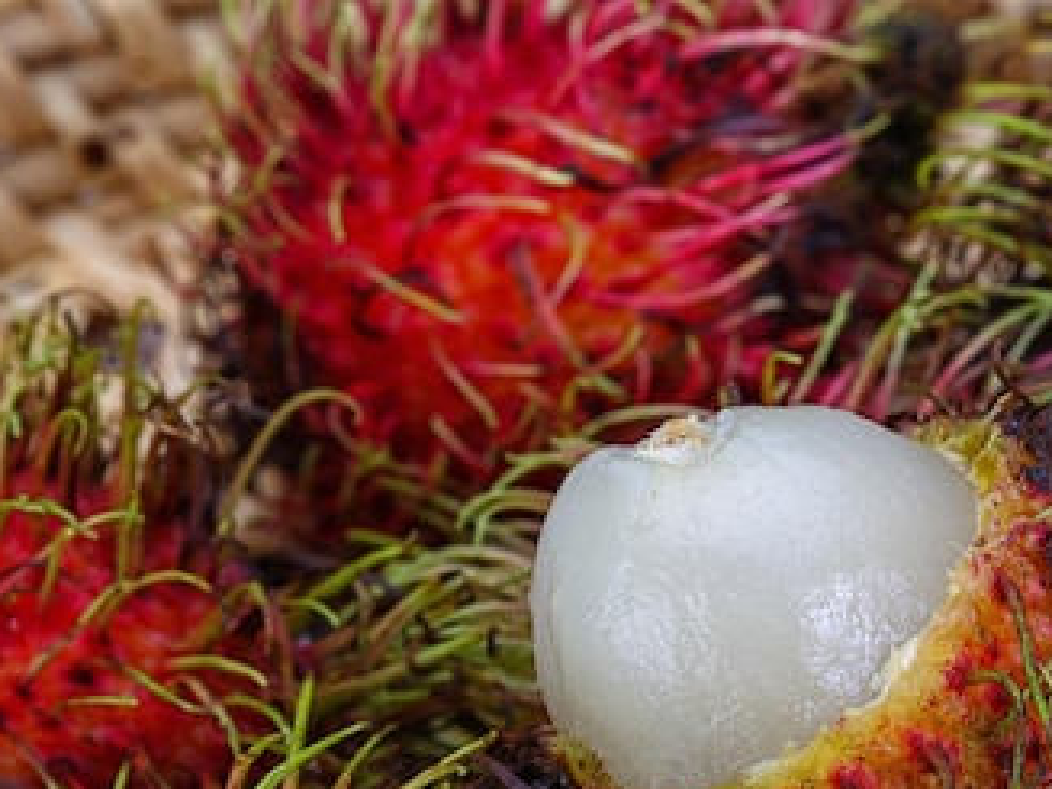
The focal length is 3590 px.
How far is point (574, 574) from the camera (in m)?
0.218
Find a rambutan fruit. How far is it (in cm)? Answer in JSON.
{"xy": [847, 693], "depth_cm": 21.4}
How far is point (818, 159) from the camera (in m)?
0.273
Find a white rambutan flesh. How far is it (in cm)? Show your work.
Position in the image: (738, 584)
Edges: (545, 700), (950, 458)
Size in pixels = √((950 − 545)² + (700 − 458)²) = 472 px
Actual size ≈ 2.8 cm
Distance = focal length × actual size / size in pixels = 3590 × 2.8 / 472 = 21.3 cm
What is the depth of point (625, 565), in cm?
21.6
